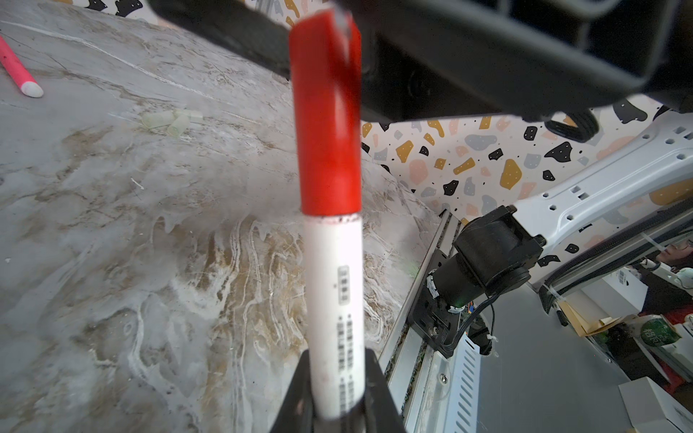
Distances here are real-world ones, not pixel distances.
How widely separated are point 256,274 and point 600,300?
2.397 feet

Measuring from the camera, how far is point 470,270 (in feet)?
1.077

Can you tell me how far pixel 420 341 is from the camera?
1.050ft

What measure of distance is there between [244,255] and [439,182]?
1.783ft

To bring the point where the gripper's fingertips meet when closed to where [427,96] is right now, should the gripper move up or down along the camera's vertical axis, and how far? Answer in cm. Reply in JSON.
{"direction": "up", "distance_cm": 9.4}

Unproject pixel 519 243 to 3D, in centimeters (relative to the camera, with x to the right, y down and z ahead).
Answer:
(20.9, 1.8, 29.0)

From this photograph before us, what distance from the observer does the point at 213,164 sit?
33.3cm

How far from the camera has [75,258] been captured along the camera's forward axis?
19.3 centimetres

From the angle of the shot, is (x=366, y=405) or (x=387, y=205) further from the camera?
(x=387, y=205)

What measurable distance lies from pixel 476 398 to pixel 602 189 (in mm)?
272

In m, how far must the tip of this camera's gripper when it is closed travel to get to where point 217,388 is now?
0.147

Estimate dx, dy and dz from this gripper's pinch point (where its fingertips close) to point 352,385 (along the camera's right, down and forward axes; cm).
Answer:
(0.3, -1.0, -2.6)

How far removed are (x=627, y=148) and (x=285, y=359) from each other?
435 millimetres

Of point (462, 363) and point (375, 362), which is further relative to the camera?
point (462, 363)

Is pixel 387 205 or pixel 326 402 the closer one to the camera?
pixel 326 402

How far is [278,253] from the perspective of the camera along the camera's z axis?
29.4 cm

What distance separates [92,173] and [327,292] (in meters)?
0.312

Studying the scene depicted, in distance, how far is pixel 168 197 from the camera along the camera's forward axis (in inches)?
10.54

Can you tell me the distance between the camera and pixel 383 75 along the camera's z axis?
0.088m

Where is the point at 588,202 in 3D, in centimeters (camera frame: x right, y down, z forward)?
(27.9, -2.7, 27.8)

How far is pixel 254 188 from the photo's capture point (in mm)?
343

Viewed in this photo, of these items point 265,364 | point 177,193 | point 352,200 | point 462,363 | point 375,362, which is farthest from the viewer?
point 462,363

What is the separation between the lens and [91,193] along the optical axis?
0.756 ft

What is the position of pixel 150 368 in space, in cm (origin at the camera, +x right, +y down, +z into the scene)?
(-13.8, 9.4, 17.4)

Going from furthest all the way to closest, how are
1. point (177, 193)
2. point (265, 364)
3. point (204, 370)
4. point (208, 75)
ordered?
point (208, 75) > point (177, 193) > point (265, 364) > point (204, 370)

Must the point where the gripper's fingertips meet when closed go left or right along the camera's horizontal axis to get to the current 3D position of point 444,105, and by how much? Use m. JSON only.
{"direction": "right", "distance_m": 0.035}

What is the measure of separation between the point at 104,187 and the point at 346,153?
303mm
